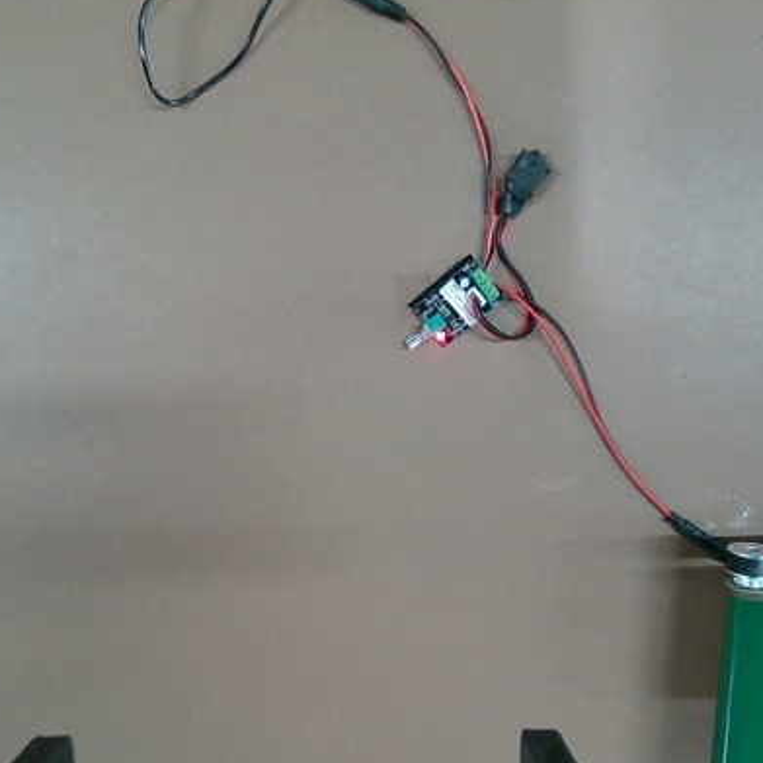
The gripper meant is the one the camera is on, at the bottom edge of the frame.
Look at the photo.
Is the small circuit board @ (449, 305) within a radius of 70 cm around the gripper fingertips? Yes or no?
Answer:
yes
